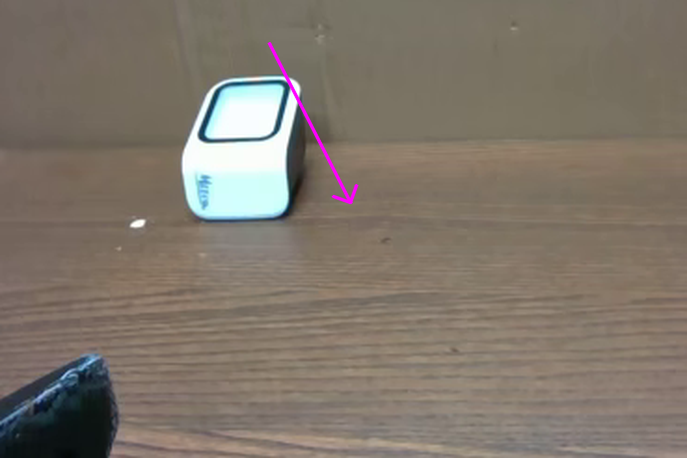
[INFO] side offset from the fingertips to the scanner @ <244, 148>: 13.3 cm to the left.
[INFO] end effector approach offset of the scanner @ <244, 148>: 38.9 cm.
